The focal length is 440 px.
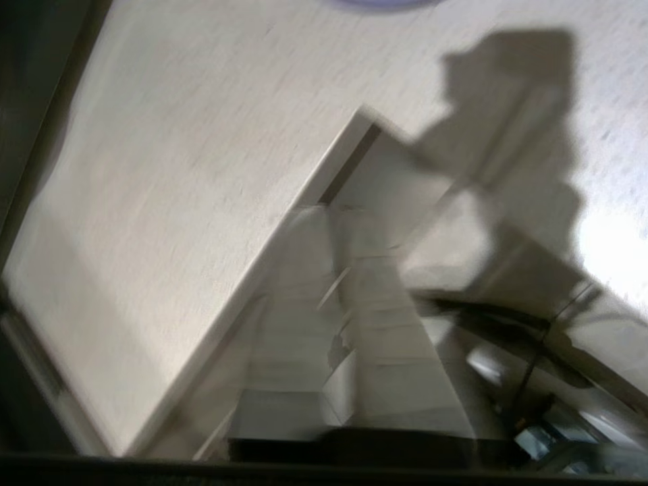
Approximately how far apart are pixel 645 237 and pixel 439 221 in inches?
4.12

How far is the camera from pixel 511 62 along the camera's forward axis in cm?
25.4

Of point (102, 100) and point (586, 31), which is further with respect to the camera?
point (102, 100)

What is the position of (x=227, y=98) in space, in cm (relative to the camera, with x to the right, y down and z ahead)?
(-6.9, -10.3, 30.6)

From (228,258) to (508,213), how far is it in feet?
0.64

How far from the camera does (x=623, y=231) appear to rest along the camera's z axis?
9.59 inches

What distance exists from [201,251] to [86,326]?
17.0 centimetres

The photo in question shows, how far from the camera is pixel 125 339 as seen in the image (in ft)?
1.27

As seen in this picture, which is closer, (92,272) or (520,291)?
(520,291)

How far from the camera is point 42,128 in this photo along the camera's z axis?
380mm

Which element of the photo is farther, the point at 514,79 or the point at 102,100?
the point at 102,100

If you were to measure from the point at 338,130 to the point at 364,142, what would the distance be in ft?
0.06

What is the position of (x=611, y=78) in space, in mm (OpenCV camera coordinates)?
(151, -86, 239)

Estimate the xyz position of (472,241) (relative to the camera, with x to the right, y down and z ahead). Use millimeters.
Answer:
(90, -1, 274)

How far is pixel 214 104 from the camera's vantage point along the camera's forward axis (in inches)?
12.22

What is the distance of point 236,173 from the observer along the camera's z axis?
312 mm

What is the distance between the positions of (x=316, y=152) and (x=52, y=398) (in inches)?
15.68

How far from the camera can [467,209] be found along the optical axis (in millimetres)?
273

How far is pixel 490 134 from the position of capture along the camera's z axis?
262 mm

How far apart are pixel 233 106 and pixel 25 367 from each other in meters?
0.38

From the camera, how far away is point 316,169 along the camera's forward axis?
293 millimetres
